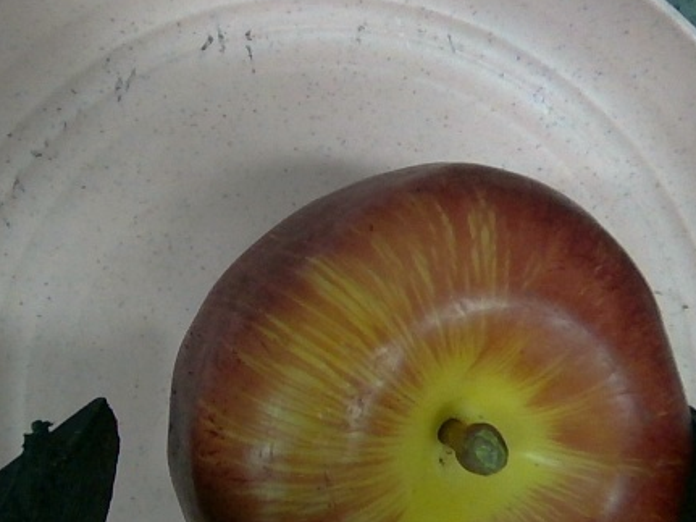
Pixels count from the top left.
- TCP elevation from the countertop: 46 millimetres
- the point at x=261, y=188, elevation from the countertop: 0 millimetres
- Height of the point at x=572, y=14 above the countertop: 20 millimetres
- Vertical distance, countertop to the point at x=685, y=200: 15 millimetres
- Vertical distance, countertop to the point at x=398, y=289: 71 millimetres
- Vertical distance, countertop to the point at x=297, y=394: 68 millimetres
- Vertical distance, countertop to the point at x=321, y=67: 0 millimetres
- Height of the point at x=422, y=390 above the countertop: 71 millimetres
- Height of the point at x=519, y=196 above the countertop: 69 millimetres
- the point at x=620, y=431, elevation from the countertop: 73 millimetres
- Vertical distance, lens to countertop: 144 millimetres
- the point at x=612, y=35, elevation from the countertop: 21 millimetres
